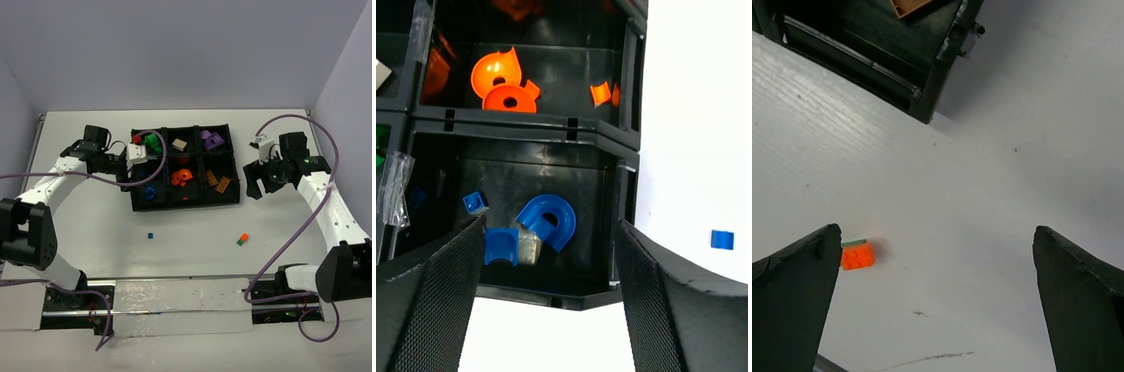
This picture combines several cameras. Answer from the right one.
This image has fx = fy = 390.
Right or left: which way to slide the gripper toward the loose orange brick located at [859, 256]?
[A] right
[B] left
[B] left

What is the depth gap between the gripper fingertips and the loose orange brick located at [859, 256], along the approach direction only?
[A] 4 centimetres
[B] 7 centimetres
[B] 7 centimetres

